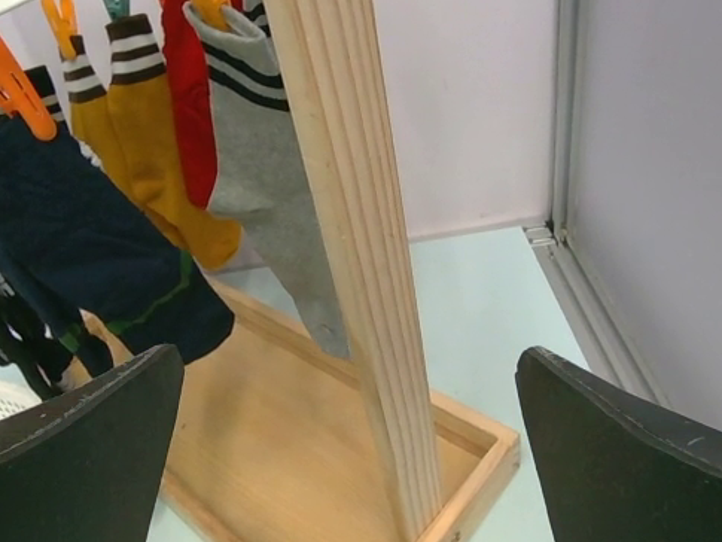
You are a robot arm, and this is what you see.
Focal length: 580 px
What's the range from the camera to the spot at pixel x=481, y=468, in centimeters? Depth: 48 centimeters.
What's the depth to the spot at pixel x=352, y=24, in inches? I'd estimate 10 inches.
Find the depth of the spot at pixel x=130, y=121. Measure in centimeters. The spot at pixel x=130, y=121 sits about 57 centimeters away.
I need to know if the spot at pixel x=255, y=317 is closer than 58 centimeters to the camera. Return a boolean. false
